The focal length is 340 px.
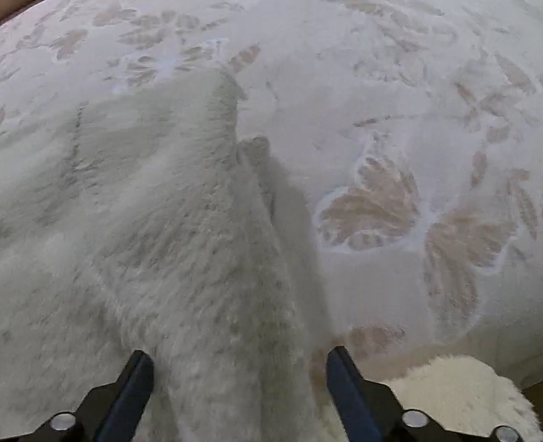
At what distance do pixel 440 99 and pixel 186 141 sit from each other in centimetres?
20.1

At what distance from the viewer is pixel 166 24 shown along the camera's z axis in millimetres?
318

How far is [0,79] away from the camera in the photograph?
1.123 feet

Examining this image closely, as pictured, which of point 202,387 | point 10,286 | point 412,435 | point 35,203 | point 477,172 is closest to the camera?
point 412,435

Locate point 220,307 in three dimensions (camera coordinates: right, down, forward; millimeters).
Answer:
(-17, 29, 112)

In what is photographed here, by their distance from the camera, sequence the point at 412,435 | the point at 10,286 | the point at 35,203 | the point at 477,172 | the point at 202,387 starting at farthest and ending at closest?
the point at 477,172 > the point at 35,203 > the point at 10,286 > the point at 202,387 > the point at 412,435

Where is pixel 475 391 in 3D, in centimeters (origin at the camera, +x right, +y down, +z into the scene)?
(10.7, 8.0, 13.3)

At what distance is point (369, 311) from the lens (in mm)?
162

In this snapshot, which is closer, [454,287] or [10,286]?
[10,286]

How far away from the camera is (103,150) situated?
0.501ft

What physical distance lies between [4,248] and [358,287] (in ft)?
0.61

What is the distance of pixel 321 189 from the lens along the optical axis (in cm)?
19.8

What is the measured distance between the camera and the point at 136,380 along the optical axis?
0.09m

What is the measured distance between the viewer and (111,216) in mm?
133

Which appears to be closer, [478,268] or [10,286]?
[10,286]

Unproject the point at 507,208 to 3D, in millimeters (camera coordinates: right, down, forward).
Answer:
(155, -14, 184)

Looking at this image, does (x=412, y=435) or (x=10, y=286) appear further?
(x=10, y=286)

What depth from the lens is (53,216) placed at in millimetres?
141

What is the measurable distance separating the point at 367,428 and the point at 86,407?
0.08 meters

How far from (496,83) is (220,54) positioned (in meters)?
0.25

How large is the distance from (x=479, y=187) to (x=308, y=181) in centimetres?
11.5

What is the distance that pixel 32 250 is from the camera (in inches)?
5.18

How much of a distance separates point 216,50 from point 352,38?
0.12 meters
